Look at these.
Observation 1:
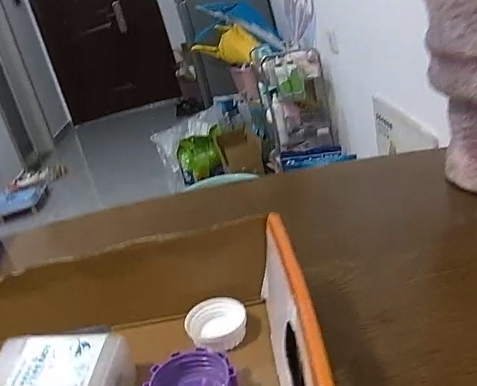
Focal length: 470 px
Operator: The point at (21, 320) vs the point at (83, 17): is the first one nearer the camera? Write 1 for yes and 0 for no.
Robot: 1
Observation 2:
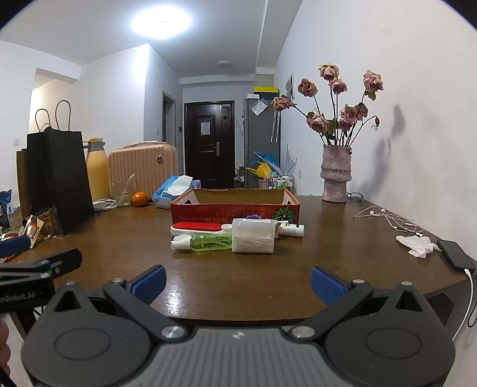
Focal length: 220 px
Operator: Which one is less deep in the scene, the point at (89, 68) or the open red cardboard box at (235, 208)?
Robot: open red cardboard box at (235, 208)
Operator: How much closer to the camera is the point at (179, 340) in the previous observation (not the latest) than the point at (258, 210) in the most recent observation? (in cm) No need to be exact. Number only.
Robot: 24
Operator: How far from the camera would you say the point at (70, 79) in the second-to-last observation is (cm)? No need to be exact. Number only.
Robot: 449
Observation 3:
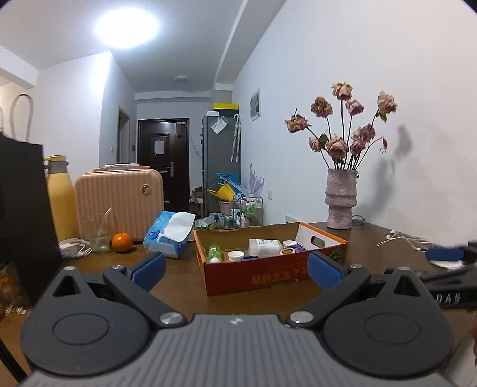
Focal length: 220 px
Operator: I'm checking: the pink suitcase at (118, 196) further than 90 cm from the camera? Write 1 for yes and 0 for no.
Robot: 0
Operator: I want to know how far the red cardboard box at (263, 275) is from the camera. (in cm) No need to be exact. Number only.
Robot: 41
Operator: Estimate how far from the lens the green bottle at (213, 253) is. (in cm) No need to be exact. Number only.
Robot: 53
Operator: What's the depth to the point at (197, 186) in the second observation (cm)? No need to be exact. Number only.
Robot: 90
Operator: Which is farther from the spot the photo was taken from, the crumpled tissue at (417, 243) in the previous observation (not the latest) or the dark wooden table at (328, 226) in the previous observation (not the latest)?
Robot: dark wooden table
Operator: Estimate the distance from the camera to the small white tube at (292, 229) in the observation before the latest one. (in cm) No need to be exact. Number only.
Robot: 51
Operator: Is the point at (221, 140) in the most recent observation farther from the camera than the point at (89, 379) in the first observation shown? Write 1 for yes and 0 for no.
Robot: 1
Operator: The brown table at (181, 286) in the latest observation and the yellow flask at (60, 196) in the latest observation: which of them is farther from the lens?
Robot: yellow flask
